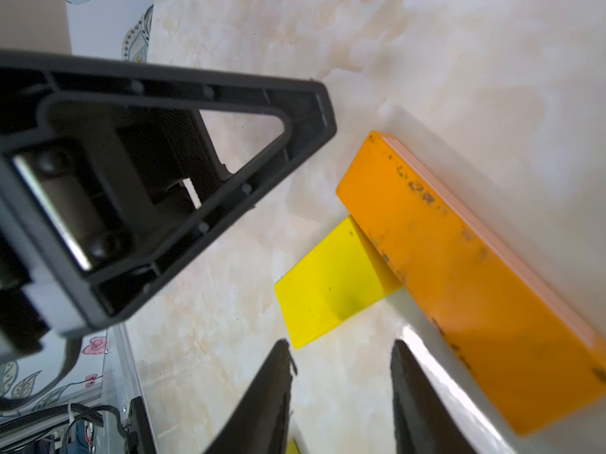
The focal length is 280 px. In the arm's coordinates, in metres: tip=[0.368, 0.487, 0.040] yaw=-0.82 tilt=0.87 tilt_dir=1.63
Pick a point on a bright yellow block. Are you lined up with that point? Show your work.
Bright yellow block: pixel (341, 278)
Spot straight below the gripper: (386, 341)
Error right in the picture ≈ -0.010 m
Error up in the picture ≈ 0.023 m
Picture right, in the arm's axes = (cos(yaw), sin(yaw)) = (cos(-0.82), sin(-0.82)) = (0.682, -0.731)
Picture up, in the arm's axes = (-sin(yaw), cos(yaw)) = (0.731, 0.682)
Move = error right · picture right + error up · picture up = -0.010 · (0.682, -0.731) + 0.023 · (0.731, 0.682) = (0.010, 0.023) m
Goal = tip + move = (0.368, 0.487) + (0.010, 0.023) = (0.378, 0.510) m
Distance to move = √(0.010² + 0.023²) = 0.025 m
Lined up (within 0.02 m)? 0.025 ≥ 0.02, so no
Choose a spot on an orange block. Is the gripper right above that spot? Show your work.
Orange block: pixel (541, 364)
Spot straight below the gripper: (386, 341)
Error right in the picture ≈ 0.053 m
Error up in the picture ≈ 0.013 m (measured parallel to the ground, though from here the point appears below the landing spot)
Picture right, in the arm's axes = (cos(yaw), sin(yaw)) = (cos(-0.82), sin(-0.82)) = (0.682, -0.731)
Picture up, in the arm's axes = (-sin(yaw), cos(yaw)) = (0.731, 0.682)
Move = error right · picture right + error up · picture up = 0.053 · (0.682, -0.731) + 0.013 · (0.731, 0.682) = (0.046, -0.030) m
Goal = tip + move = (0.368, 0.487) + (0.046, -0.030) = (0.414, 0.457) m
Distance to move = √(0.046² + (-0.030)²) = 0.055 m
Lined up (within 0.02 m)? 0.055 ≥ 0.02, so no
